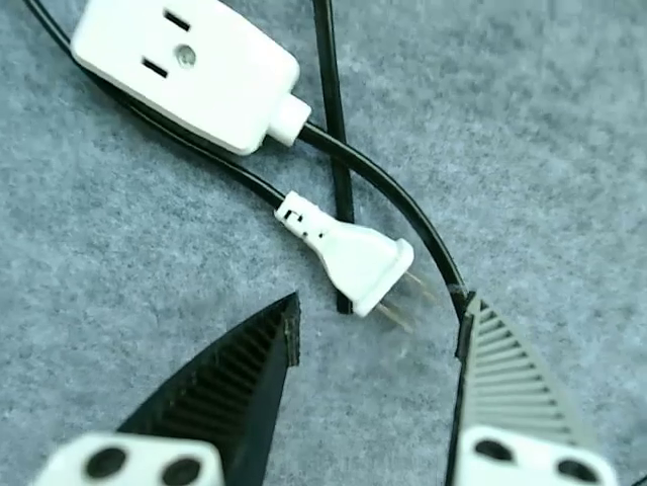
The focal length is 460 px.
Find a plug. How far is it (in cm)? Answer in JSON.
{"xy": [355, 264], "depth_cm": 13.0}
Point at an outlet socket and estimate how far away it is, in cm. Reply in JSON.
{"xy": [187, 72], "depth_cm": 10.9}
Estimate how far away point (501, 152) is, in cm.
12.9
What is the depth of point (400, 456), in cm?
16.0
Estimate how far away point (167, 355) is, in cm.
15.2
